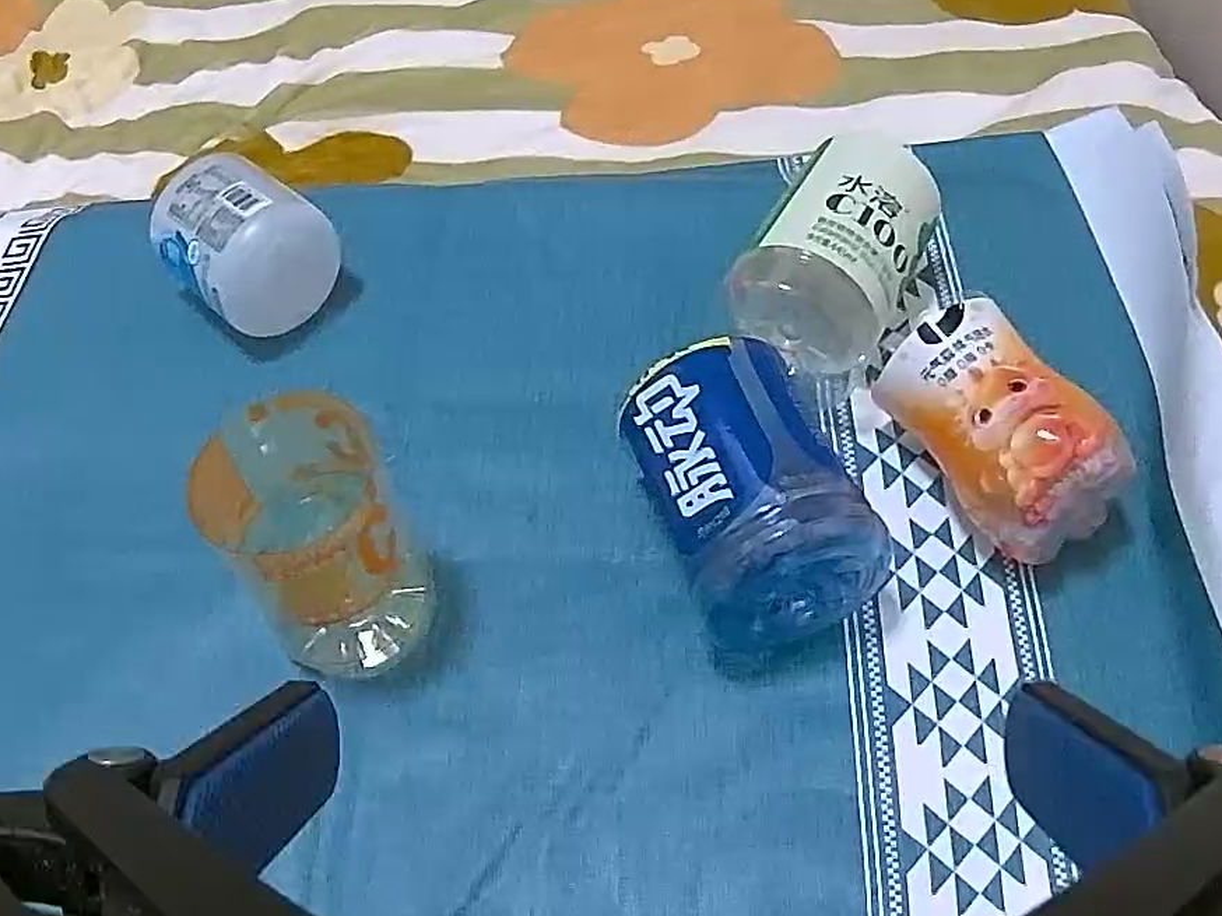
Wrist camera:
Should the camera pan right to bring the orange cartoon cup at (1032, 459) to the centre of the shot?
yes

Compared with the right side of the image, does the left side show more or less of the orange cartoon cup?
less

